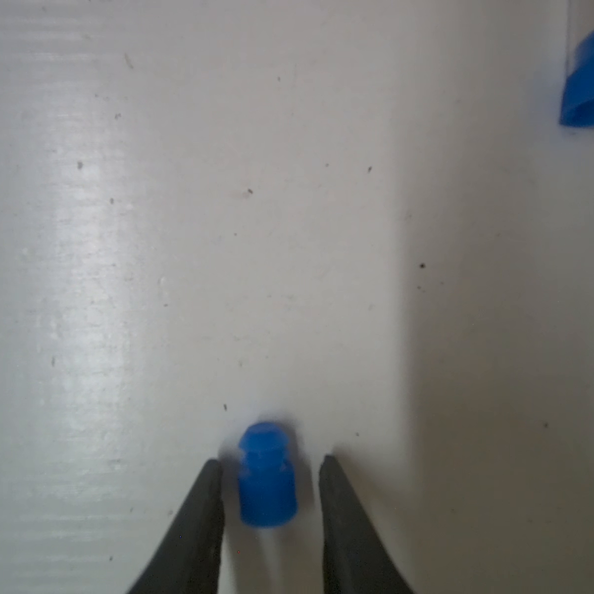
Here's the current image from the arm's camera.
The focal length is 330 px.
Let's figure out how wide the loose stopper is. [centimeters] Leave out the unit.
1.5
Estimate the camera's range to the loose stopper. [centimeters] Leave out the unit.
8.8
